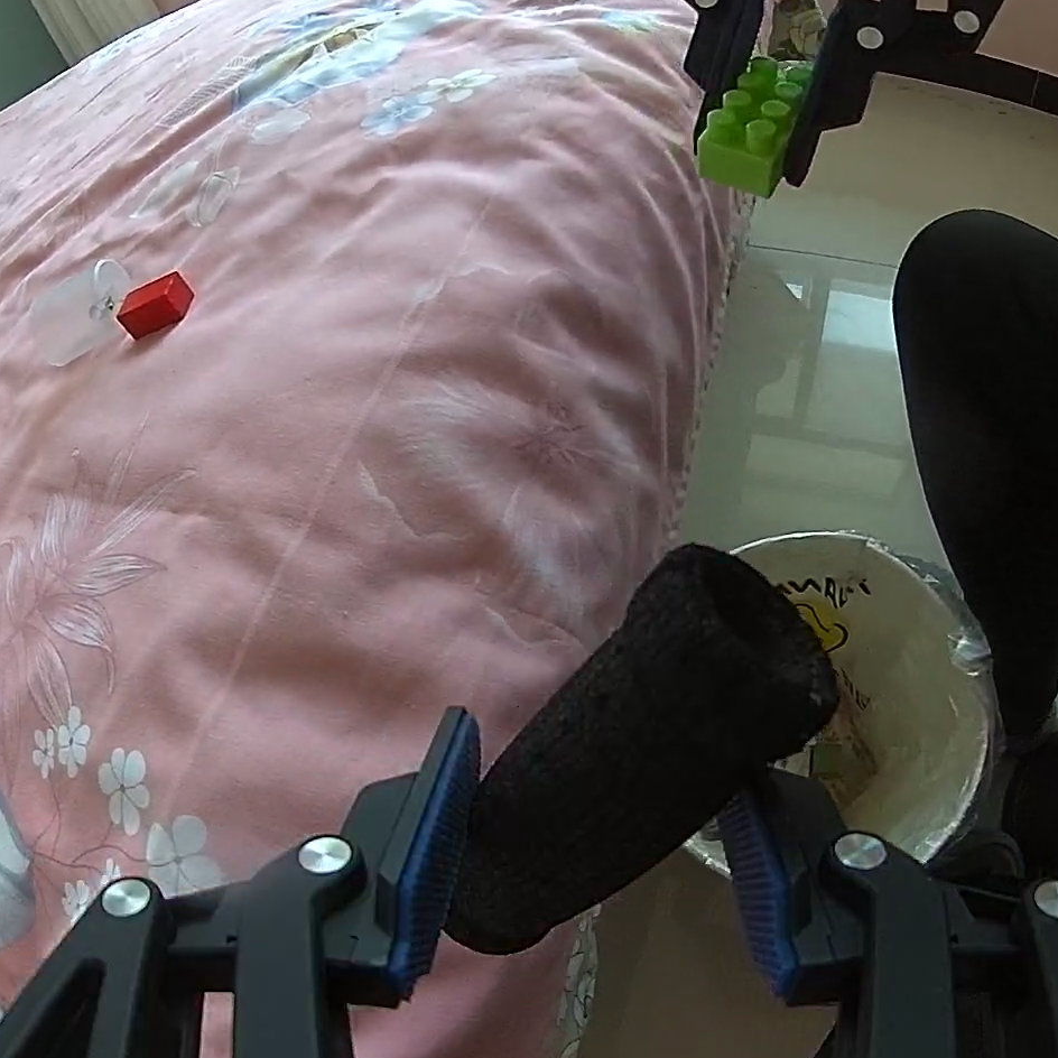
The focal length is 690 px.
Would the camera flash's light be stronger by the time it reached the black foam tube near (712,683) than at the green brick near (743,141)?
Yes

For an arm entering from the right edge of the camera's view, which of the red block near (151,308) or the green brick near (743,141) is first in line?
The green brick

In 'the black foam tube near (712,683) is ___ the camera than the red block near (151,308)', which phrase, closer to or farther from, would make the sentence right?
Closer to

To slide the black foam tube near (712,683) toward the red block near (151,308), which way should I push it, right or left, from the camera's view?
Left

